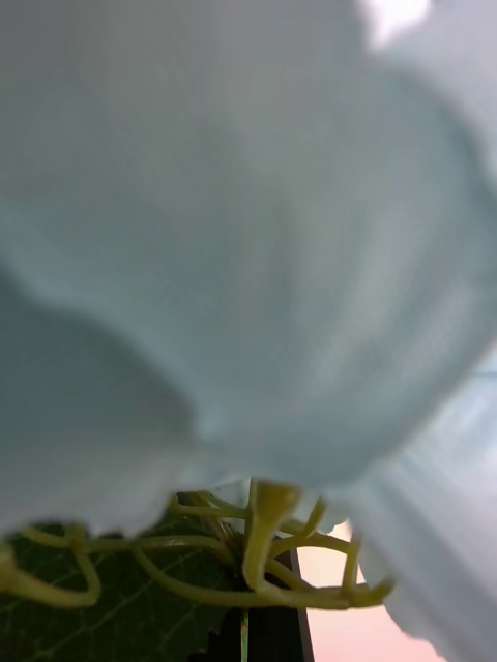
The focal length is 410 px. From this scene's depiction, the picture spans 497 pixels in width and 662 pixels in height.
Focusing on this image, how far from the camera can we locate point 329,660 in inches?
11.57
